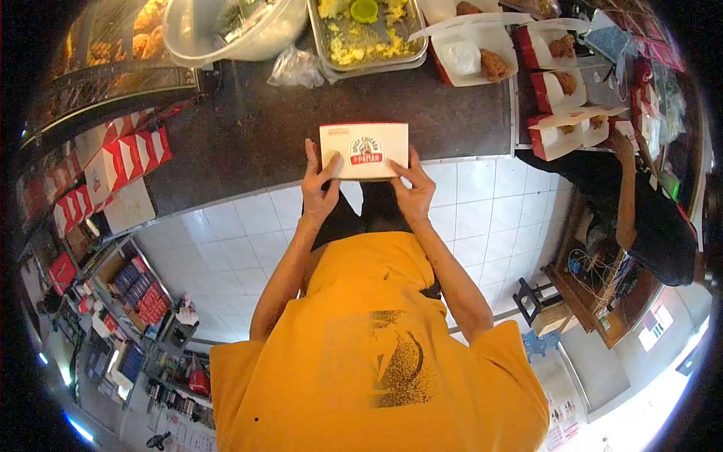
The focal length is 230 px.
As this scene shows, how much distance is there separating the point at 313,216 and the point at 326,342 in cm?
27.2

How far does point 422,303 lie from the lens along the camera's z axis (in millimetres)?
358

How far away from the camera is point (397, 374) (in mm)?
203

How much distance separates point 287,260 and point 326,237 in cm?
15.1

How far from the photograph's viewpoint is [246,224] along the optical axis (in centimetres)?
148.2

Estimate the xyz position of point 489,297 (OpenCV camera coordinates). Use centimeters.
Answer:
(125.0, 74.7, 206.6)

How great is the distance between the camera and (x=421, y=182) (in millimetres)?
451

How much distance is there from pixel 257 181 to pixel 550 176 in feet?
6.573

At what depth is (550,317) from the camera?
66.27 inches

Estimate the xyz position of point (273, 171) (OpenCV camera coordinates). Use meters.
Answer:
(-0.231, -0.130, 0.524)

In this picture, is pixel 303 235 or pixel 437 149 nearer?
pixel 303 235

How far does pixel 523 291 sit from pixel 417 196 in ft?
7.493

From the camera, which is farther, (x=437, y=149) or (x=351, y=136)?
(x=437, y=149)

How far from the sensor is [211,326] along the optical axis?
6.603 feet

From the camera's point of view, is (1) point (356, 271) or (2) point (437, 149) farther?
(2) point (437, 149)

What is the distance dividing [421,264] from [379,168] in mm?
211

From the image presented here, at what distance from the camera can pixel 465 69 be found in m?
0.377

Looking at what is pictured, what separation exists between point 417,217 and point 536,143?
1.348ft

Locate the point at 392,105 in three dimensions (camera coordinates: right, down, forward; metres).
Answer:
(0.054, -0.264, 0.464)

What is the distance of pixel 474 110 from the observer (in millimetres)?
465

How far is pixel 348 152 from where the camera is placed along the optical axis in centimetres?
44.7
